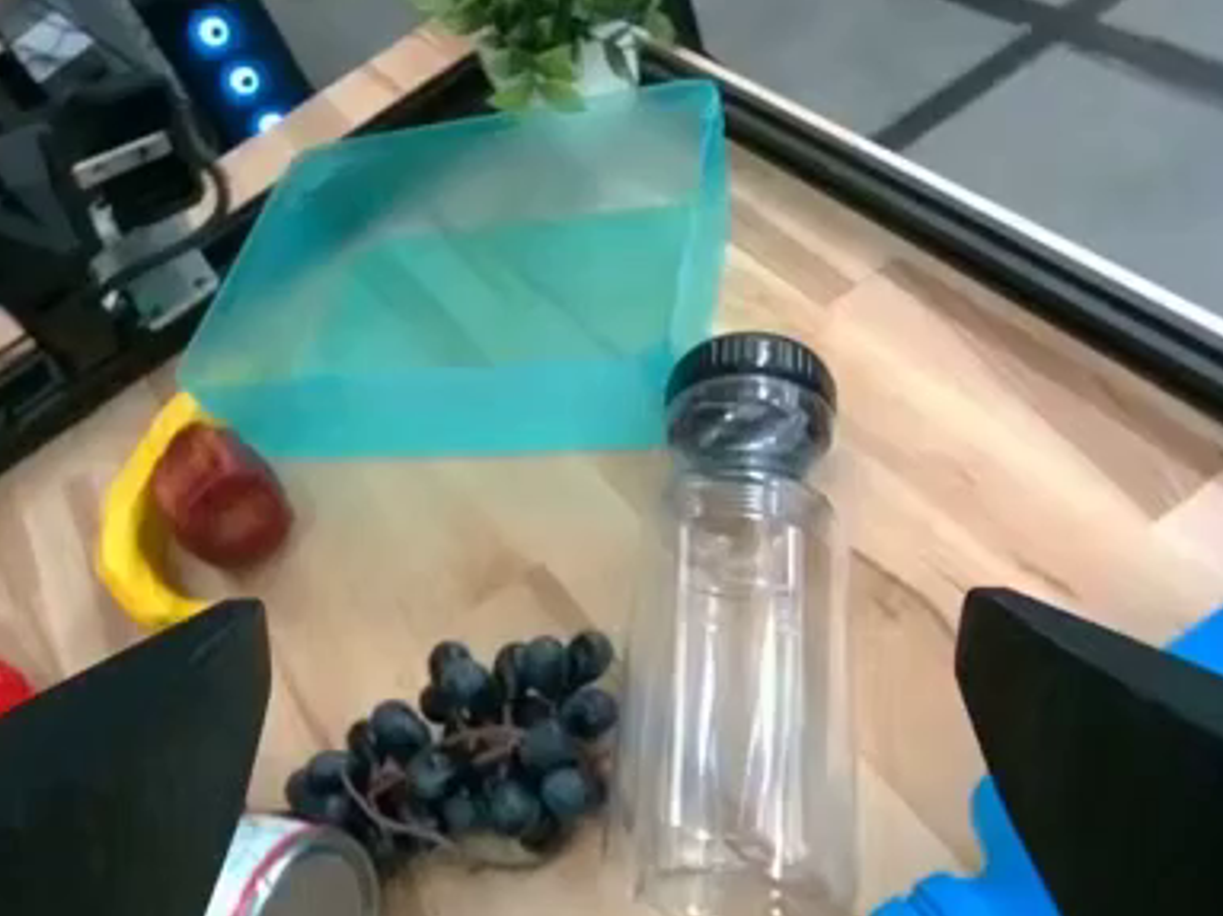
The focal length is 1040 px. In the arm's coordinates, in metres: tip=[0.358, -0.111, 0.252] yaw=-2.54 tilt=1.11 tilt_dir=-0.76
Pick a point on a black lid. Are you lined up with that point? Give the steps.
Black lid: at (748, 352)
Going straight down, the gripper lands: below the image
Error right in the image ≈ -0.004 m
Error up in the image ≈ 0.232 m
Image right, in the arm's axes = (cos(yaw), sin(yaw)) = (cos(-2.54), sin(-2.54)) = (-0.824, -0.566)
Image up, in the arm's axes = (-sin(yaw), cos(yaw)) = (0.566, -0.824)
Move = error right * image right + error up * image up = -0.004 * (-0.824, -0.566) + 0.232 * (0.566, -0.824) = (0.135, -0.189) m
Goal = tip + move = (0.358, -0.111) + (0.135, -0.189) = (0.493, -0.300) m
Length of the move = sqrt(0.135^2 + (-0.189)^2) = 0.232 m
Lined up (within 0.02 m)? 0.232 >= 0.02, so no
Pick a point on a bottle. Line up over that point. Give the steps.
Bottle: at (732, 767)
Going straight down, the gripper lands: below the image
Error right in the image ≈ -0.031 m
Error up in the image ≈ 0.073 m
Image right, in the arm's axes = (cos(yaw), sin(yaw)) = (cos(-2.54), sin(-2.54)) = (-0.824, -0.566)
Image up, in the arm's axes = (-sin(yaw), cos(yaw)) = (0.566, -0.824)
Move = error right * image right + error up * image up = -0.031 * (-0.824, -0.566) + 0.073 * (0.566, -0.824) = (0.067, -0.043) m
Goal = tip + move = (0.358, -0.111) + (0.067, -0.043) = (0.425, -0.154) m
Length of the move = sqrt(0.067^2 + (-0.043)^2) = 0.080 m
Lined up before moving (within 0.02 m)? 0.080 >= 0.02, so no
